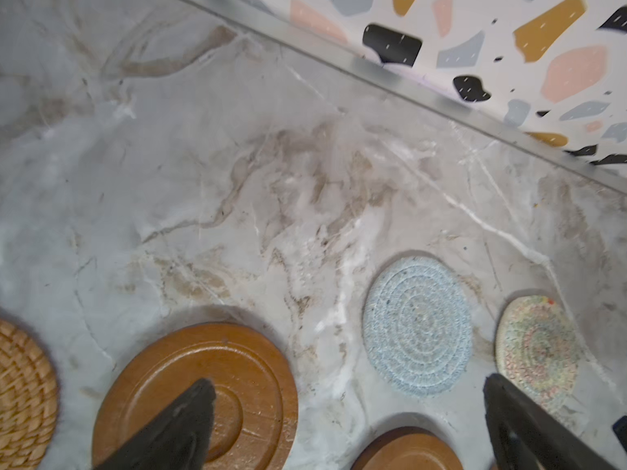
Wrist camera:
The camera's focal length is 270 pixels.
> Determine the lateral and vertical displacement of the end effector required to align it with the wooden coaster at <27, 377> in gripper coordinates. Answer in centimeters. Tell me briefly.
It's 16.7 cm to the left and 3.7 cm down.
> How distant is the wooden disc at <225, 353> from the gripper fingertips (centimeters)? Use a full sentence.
The straight-line distance between the gripper tips and the wooden disc at <225, 353> is 11.0 cm.
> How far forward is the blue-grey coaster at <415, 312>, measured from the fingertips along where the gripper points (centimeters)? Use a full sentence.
Ignoring sideways offset, the blue-grey coaster at <415, 312> is ahead of the fingertips along the gripper's axis by 11.6 cm.
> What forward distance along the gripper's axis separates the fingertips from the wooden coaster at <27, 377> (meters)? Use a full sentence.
The fingertips would draw level with the wooden coaster at <27, 377> after a forward move of 0.039 m.
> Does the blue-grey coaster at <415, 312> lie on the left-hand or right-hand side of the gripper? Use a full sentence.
To line up with the blue-grey coaster at <415, 312>, the gripper must shift right.
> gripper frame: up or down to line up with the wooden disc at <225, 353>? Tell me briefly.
You'd move down.
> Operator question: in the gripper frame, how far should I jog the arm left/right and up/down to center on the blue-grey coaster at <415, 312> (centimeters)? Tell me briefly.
You'd move 5.9 cm to the right and 6.6 cm down.
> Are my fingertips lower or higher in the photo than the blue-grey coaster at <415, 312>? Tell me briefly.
In the photo, the fingertips appear lower than the blue-grey coaster at <415, 312>.
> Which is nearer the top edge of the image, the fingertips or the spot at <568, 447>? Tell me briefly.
The fingertips are nearer the top of the image than the spot at <568, 447>.
